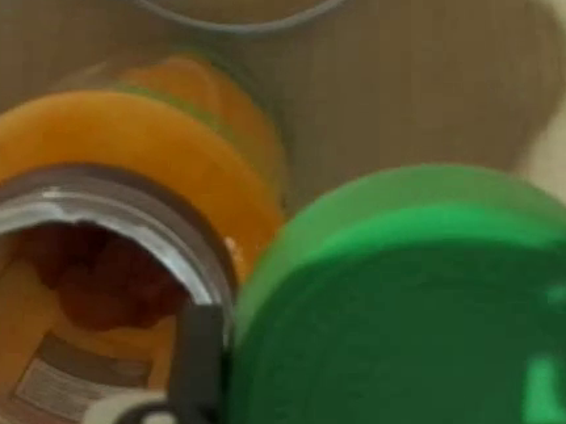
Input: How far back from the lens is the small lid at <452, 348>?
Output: 147 mm
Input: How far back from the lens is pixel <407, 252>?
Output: 143 mm
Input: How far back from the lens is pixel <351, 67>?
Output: 356 mm
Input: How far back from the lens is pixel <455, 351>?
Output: 147 mm
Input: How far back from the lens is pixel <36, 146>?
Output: 206 mm
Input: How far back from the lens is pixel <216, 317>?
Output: 155 mm
